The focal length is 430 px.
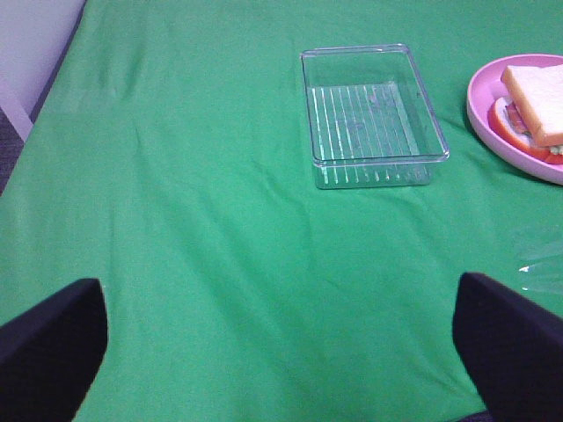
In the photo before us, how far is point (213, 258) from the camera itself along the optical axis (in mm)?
409

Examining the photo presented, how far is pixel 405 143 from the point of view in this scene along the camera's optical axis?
1.631 ft

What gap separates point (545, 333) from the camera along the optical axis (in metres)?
0.086

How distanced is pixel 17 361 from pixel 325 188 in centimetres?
39.1

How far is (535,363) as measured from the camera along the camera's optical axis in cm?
8.8

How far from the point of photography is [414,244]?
16.28 inches

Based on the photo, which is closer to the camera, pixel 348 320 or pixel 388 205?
pixel 348 320

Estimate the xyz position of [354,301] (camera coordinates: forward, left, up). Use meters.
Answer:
(0.378, -0.065, -0.096)

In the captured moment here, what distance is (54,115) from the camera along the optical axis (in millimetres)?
541

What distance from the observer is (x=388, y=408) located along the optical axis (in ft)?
1.069

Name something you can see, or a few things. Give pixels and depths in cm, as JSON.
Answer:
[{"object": "plate", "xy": [486, 123], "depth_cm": 49.9}, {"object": "sandwich", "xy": [532, 109], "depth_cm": 46.6}]

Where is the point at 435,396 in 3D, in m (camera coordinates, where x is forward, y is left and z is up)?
(0.330, -0.117, -0.155)

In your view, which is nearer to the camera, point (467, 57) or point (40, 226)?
point (40, 226)

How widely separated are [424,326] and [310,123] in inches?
9.37

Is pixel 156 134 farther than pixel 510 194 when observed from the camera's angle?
Yes

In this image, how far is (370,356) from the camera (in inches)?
13.76

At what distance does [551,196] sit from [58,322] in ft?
1.566

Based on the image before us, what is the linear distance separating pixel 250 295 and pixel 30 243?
22.3 centimetres
